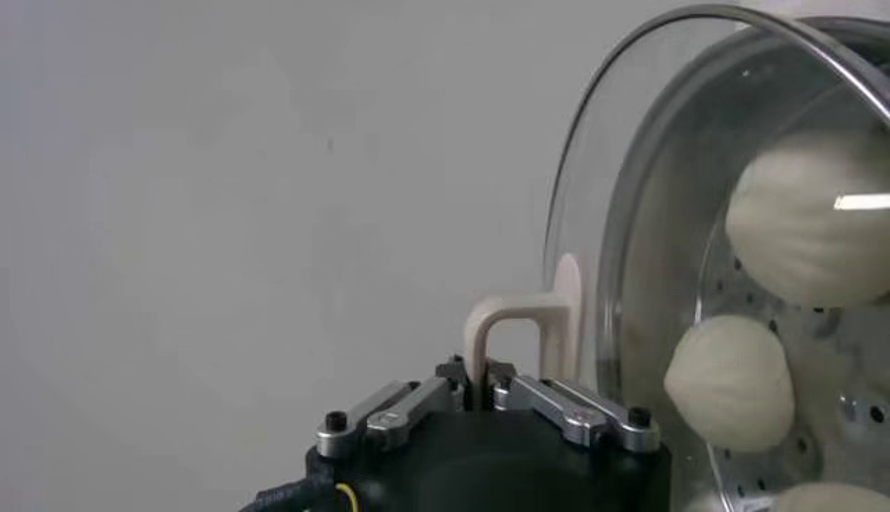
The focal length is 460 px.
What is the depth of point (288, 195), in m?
0.491
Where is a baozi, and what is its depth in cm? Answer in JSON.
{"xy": [727, 383], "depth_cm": 24.4}
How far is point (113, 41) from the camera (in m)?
0.479
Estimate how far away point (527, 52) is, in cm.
47.8
